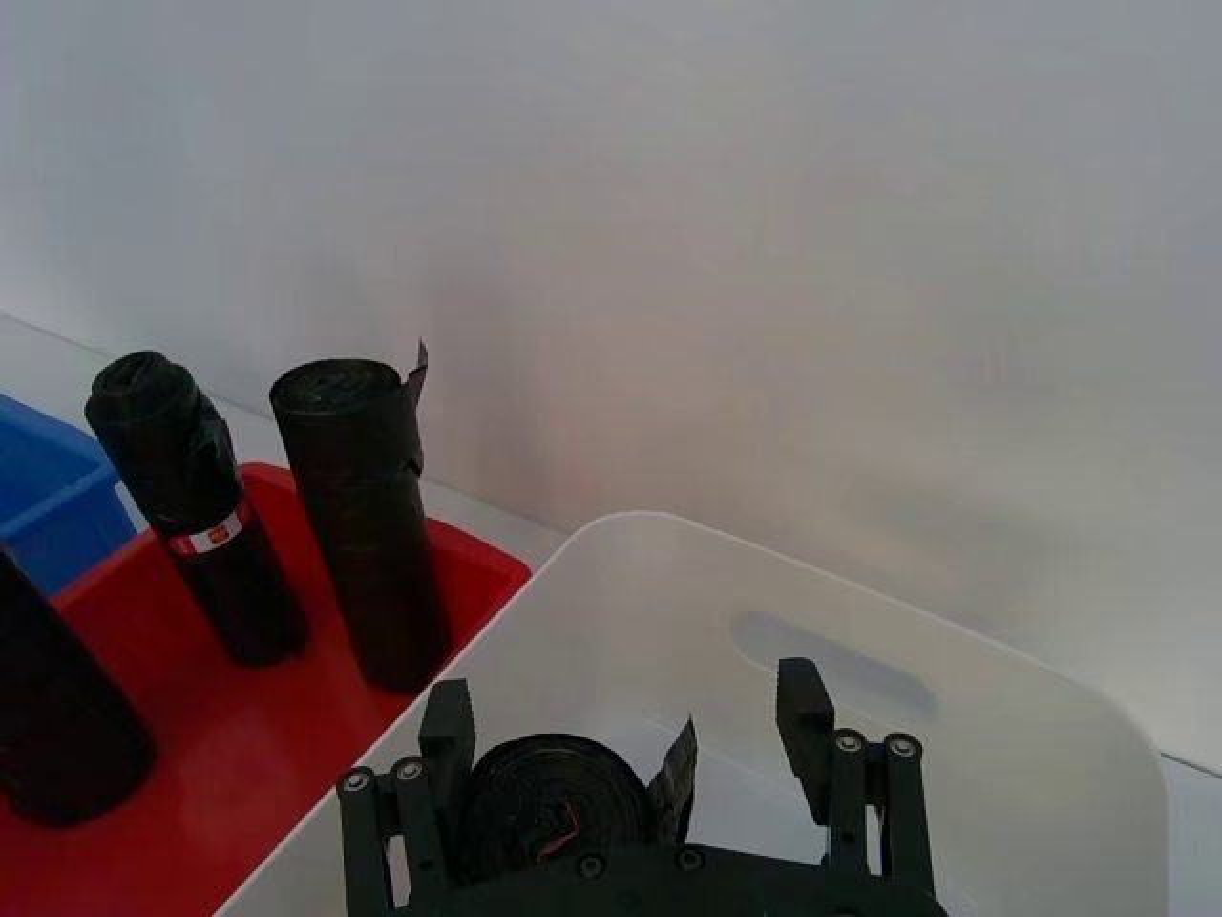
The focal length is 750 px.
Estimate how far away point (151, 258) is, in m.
0.49
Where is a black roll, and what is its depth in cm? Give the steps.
Pixel: (163, 434)
Edge pixels: (159, 534), (241, 485)
Size in pixels = √((241 − 159)² + (534 − 485)²) = 96 px
Physical size ≈ 3.8 cm
Depth = focal length × physical size ÷ size in pixels = 750 × 3.8 ÷ 96 = 29.7 cm
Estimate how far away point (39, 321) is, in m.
0.63
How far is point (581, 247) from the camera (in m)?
0.33
